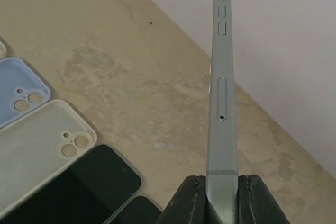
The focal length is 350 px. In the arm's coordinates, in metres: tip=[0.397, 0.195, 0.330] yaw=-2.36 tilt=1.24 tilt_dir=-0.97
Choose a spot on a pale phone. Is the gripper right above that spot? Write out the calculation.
Pale phone: pixel (221, 75)
Going straight down, the gripper lands at: (223, 195)
Offset right in the image ≈ -0.004 m
Offset up in the image ≈ 0.040 m
Image right, in the arm's axes = (cos(yaw), sin(yaw)) = (cos(-2.36), sin(-2.36)) = (-0.710, -0.704)
Image up, in the arm's axes = (-sin(yaw), cos(yaw)) = (0.704, -0.710)
Move = offset right · image right + offset up · image up = -0.004 · (-0.710, -0.704) + 0.040 · (0.704, -0.710) = (0.031, -0.026) m
Target = tip + move = (0.397, 0.195) + (0.031, -0.026) = (0.428, 0.169) m
Distance to move = √(0.031² + (-0.026)²) = 0.040 m
Lined up (within 0.02 m)? 0.040 ≥ 0.02, so no
